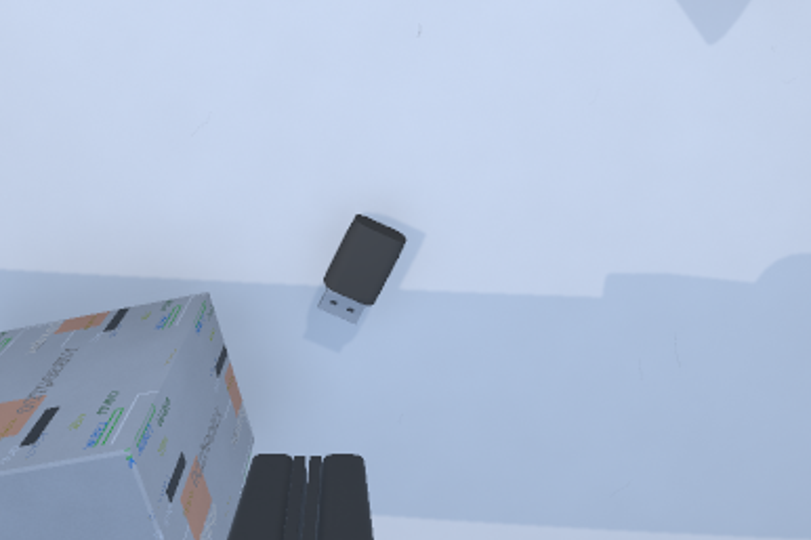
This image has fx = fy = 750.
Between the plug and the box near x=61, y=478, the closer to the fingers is the box.
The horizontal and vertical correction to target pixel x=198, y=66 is 4.0 cm left and 6.2 cm up.
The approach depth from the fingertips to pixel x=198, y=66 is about 11.4 cm.
